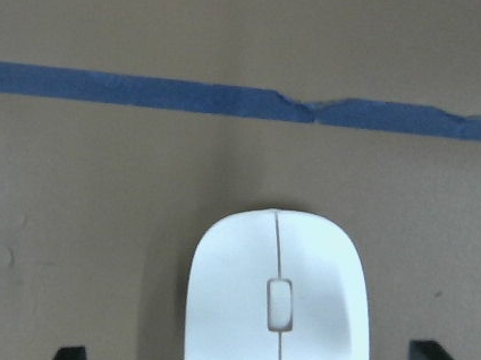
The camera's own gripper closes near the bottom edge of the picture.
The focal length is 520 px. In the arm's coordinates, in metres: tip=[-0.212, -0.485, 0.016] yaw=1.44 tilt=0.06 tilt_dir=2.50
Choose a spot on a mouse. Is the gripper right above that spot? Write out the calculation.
Mouse: pixel (277, 346)
Spot straight below the gripper: (243, 351)
Gap right in the image ≈ 0.010 m
Gap up in the image ≈ 0.001 m
Image right, in the arm's axes = (cos(yaw), sin(yaw)) = (cos(1.44), sin(1.44)) = (0.130, 0.991)
Image up, in the arm's axes = (-sin(yaw), cos(yaw)) = (-0.991, 0.130)
Move = gap right · image right + gap up · image up = 0.010 · (0.130, 0.991) + 0.001 · (-0.991, 0.130) = (0.000, 0.010) m
New position = tip + move = (-0.212, -0.485) + (0.000, 0.010) = (-0.212, -0.475) m
Length of the move = √(0.000² + 0.010²) = 0.010 m
Lined up (within 0.02 m)? 0.010 < 0.02, so yes
